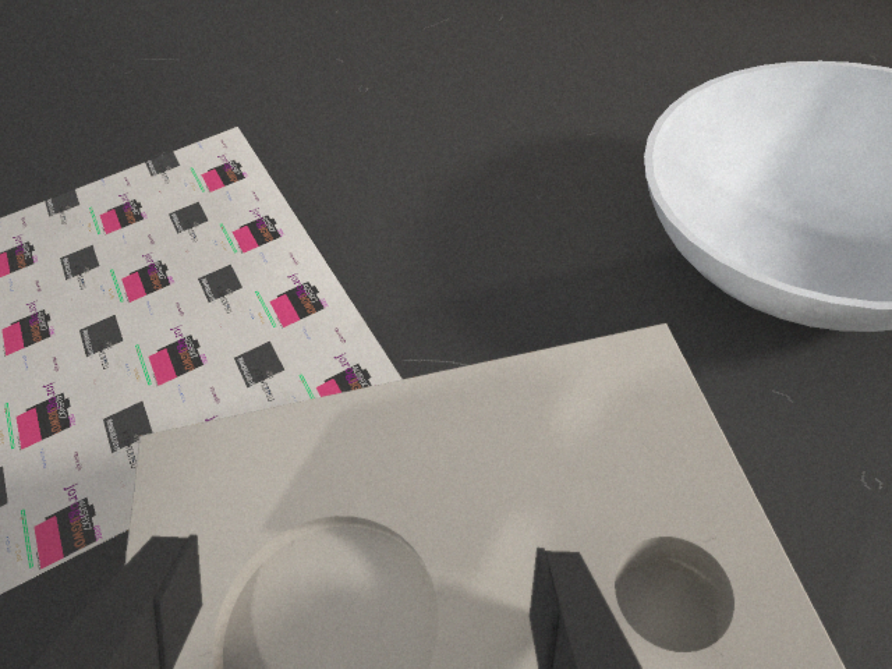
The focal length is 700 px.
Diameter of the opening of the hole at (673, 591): 2.5 cm
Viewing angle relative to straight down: 40°
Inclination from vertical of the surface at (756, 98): 25°
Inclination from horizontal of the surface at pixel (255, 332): 0°
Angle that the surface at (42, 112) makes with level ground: 0°
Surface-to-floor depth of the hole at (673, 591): 1.8 cm
